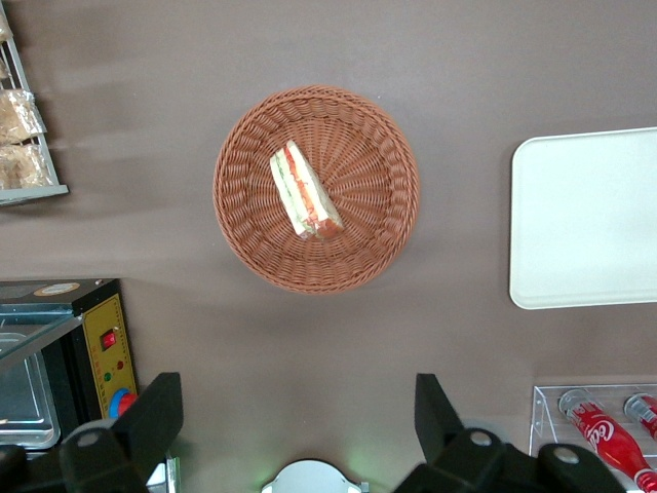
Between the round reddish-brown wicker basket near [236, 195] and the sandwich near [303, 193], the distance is 13.3 cm.
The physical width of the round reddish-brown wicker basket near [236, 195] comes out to 28.9 cm.
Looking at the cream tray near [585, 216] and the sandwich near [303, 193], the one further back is the cream tray.
